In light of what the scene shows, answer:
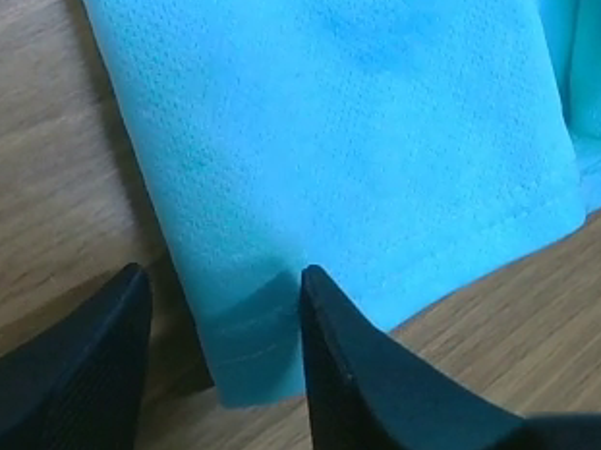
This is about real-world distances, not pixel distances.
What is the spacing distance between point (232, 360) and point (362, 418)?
0.079m

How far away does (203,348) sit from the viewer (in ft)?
0.501

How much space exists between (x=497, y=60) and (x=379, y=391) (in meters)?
0.115

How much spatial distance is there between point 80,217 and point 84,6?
4.0 cm

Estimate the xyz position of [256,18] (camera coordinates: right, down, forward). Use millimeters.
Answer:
(-9, -42, 151)

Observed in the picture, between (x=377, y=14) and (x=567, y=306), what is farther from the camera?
(x=567, y=306)

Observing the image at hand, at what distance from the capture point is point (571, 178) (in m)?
0.188

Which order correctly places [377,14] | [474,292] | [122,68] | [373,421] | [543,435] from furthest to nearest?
[474,292]
[377,14]
[122,68]
[373,421]
[543,435]

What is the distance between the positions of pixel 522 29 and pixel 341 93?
0.050 metres

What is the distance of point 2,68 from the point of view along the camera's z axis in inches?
5.34

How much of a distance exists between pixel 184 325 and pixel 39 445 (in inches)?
3.26

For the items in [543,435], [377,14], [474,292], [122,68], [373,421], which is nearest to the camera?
[543,435]

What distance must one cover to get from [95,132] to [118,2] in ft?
0.084

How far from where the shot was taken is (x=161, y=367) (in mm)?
158

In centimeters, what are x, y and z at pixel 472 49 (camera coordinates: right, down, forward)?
(4.0, -4.1, 17.6)

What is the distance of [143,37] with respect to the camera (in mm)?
139

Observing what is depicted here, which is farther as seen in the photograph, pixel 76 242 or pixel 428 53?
pixel 428 53

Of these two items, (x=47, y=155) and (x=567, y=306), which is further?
(x=567, y=306)

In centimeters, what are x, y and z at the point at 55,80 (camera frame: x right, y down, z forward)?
(-4.7, -2.8, 14.1)

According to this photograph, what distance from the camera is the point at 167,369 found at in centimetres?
15.9

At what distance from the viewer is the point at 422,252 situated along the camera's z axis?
17.5 centimetres

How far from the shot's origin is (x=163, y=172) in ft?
0.471

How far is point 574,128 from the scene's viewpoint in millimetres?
197
